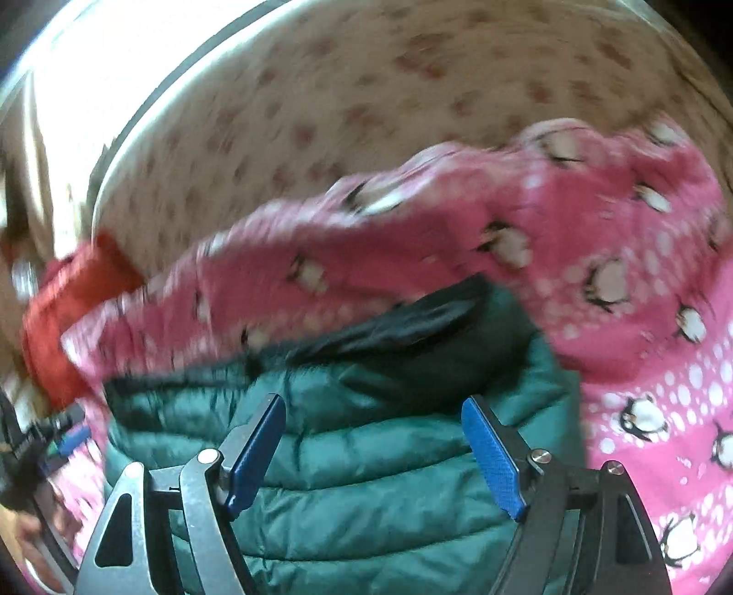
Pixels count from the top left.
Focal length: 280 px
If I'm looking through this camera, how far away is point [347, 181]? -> 0.226 metres
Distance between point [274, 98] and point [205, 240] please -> 0.199 metres
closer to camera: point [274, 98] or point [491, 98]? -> Point [491, 98]
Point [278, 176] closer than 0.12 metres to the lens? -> No
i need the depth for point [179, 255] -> 0.355 metres
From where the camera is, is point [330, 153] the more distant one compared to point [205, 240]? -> No
